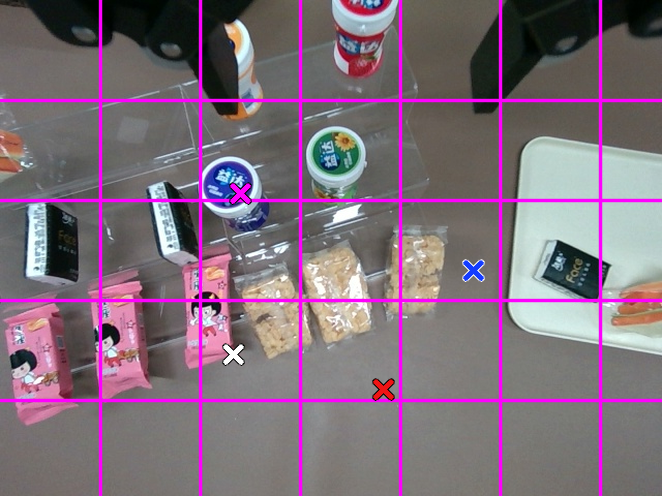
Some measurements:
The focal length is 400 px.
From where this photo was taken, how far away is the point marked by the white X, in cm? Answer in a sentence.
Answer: I'd say 44.9 cm.
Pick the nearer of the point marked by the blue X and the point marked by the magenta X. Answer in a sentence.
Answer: Pretty sure it's the point marked by the magenta X.
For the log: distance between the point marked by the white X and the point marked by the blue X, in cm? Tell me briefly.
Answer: Approximately 31.7 cm.
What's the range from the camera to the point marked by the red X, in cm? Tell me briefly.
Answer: 49.0 cm.
